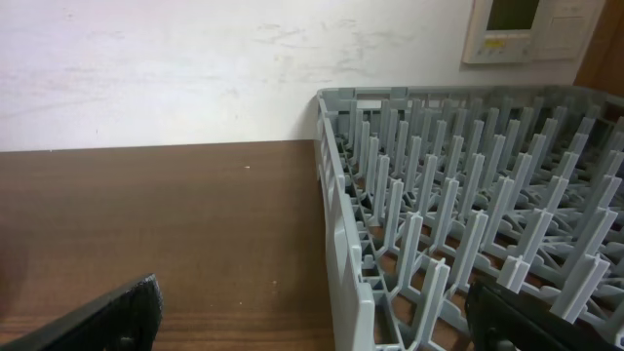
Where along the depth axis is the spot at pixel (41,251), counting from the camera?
35.9 centimeters
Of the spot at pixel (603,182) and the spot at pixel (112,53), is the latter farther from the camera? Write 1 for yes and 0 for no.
1
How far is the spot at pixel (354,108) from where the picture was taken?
54.7 centimeters
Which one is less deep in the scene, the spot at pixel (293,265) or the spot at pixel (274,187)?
the spot at pixel (293,265)
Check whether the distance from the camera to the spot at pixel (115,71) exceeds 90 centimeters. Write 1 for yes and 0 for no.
0
